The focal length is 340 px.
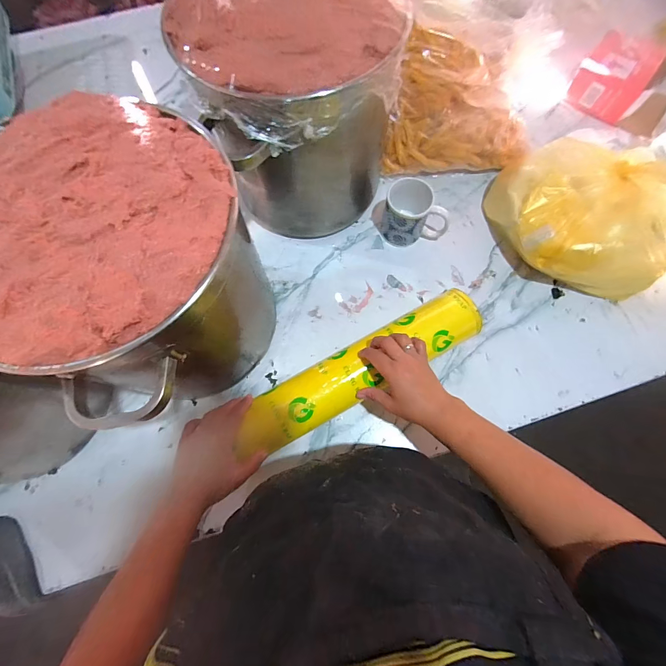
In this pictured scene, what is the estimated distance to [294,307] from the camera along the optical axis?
62.0 centimetres

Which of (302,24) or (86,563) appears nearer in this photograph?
(302,24)

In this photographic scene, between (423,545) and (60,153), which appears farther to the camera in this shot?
(60,153)

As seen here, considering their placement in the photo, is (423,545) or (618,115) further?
(618,115)

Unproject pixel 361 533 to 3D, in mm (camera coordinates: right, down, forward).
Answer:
(19, 133, 225)

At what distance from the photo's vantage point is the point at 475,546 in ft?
0.679

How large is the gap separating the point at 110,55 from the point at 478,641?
1.214 meters

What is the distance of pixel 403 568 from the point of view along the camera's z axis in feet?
0.640

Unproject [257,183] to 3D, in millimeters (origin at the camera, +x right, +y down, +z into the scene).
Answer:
(-131, -260, 590)

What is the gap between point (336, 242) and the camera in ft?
2.162

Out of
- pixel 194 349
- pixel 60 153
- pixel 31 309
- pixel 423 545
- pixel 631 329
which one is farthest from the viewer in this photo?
pixel 631 329

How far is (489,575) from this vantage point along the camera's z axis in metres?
0.189

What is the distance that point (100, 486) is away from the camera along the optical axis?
0.533 m

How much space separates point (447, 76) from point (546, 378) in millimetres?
577

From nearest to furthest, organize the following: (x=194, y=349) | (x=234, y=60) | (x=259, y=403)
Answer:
(x=234, y=60) → (x=259, y=403) → (x=194, y=349)

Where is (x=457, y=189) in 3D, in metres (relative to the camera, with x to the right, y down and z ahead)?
(0.256, -0.296, 0.698)

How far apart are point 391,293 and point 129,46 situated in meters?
0.907

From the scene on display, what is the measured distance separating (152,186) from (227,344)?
0.994ft

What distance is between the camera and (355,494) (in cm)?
28.5

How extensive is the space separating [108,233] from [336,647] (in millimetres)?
333

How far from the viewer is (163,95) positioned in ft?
2.616

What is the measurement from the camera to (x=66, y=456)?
52.9 centimetres

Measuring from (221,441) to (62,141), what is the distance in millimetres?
362
